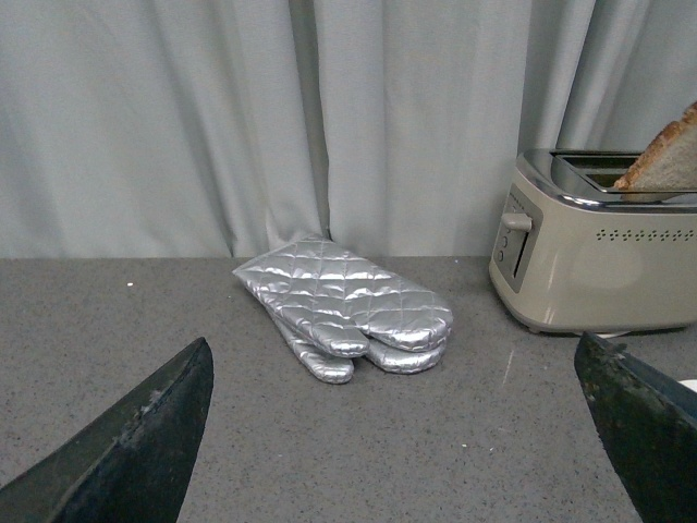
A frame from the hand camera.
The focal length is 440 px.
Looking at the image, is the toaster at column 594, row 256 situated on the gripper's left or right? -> right
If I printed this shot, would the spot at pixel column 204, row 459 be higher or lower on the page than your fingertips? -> lower
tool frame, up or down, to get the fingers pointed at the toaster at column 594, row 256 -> down
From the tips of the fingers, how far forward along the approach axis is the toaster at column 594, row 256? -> around 12.7 in
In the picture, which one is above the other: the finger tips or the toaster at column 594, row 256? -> the toaster at column 594, row 256
